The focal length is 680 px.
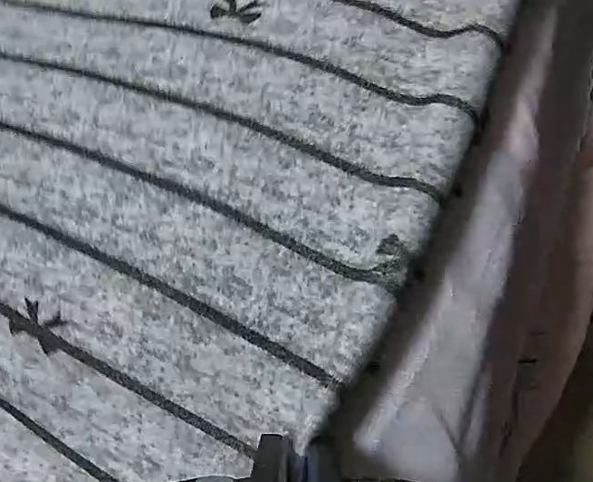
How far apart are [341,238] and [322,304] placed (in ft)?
0.06

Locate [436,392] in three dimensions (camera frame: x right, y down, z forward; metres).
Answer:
(0.037, 0.040, 0.173)

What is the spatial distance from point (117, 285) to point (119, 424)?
3.9 centimetres

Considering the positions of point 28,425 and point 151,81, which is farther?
point 151,81

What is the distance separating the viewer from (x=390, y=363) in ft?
0.56

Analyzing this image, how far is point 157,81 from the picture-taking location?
0.682 feet

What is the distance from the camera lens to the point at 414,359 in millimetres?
174

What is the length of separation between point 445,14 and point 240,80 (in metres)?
0.07

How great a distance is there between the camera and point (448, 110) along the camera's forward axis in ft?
0.61

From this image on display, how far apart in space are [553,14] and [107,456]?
0.21 metres

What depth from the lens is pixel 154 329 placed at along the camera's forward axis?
177mm

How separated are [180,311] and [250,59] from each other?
3.24 inches

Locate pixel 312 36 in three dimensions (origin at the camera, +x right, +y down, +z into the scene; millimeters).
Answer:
(5, -64, 204)

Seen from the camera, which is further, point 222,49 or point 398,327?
point 222,49

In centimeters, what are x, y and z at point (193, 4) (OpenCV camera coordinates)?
(-3.5, -8.1, 21.7)

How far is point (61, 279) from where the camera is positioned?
0.19m

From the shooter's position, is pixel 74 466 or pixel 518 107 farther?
pixel 518 107

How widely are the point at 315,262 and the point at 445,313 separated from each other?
0.126 feet

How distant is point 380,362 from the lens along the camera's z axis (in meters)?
0.17

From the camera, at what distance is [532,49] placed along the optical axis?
0.688ft

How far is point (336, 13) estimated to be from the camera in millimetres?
207
